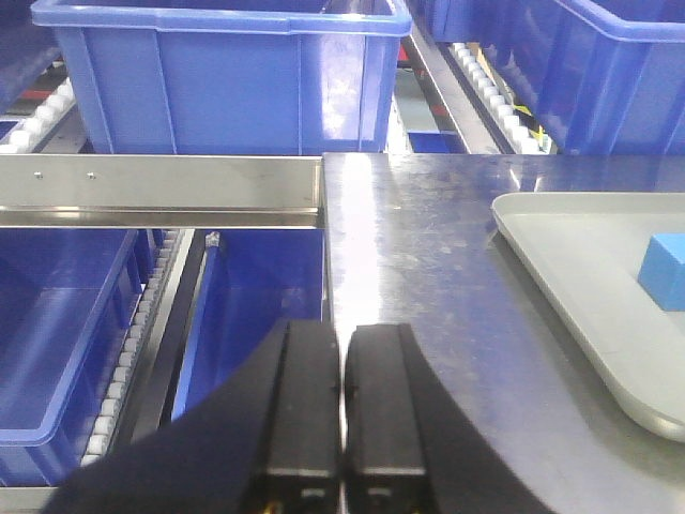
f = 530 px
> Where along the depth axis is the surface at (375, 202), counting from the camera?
46.1 cm
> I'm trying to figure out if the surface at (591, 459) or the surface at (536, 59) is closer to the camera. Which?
The surface at (591, 459)
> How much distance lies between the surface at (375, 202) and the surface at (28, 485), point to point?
72.3 cm
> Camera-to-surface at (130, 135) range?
56.1 cm
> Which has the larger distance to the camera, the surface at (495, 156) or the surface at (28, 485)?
The surface at (28, 485)
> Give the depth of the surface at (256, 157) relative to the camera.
56.9 cm
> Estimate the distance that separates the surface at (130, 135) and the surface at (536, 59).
49.1 cm
